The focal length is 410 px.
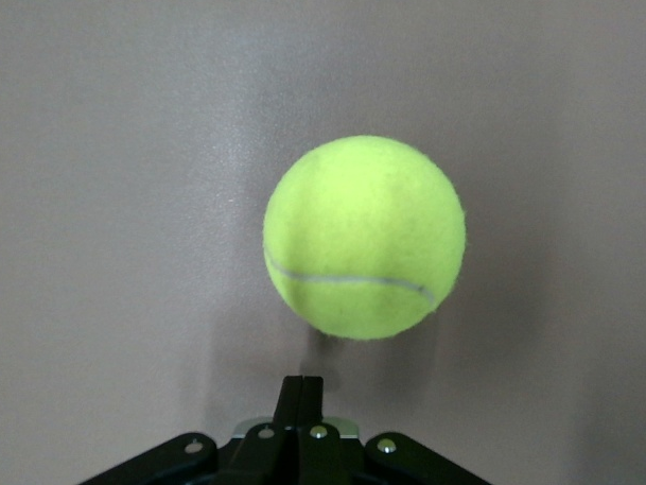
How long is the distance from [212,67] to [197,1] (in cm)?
2.4

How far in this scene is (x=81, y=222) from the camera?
0.16 m

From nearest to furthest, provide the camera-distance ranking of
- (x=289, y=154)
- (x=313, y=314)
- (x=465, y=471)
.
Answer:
1. (x=465, y=471)
2. (x=313, y=314)
3. (x=289, y=154)

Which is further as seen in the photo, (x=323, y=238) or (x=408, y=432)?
(x=408, y=432)

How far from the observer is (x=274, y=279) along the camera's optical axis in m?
0.13

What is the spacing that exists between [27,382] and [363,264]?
15.5cm

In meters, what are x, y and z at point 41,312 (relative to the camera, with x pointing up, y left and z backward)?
(-0.029, 0.115, -0.168)

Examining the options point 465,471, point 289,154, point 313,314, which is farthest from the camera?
point 289,154

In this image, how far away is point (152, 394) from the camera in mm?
172

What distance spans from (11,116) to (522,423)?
0.788 feet

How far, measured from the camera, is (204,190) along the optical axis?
0.530 ft

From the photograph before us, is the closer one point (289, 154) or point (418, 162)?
point (418, 162)

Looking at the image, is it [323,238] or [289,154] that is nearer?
[323,238]

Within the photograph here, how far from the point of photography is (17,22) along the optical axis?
155 millimetres

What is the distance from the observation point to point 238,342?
16.9 centimetres

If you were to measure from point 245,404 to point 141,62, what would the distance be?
142 mm

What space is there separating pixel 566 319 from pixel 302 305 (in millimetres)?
114

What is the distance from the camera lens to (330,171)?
0.12m

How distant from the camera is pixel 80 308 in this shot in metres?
0.17

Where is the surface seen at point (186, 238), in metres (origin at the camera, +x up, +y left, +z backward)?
(0.002, 0.054, -0.164)

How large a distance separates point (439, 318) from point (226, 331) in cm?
8.7

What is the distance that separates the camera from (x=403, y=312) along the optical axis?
0.12m

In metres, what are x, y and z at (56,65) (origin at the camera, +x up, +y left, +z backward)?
(0.067, 0.101, -0.156)
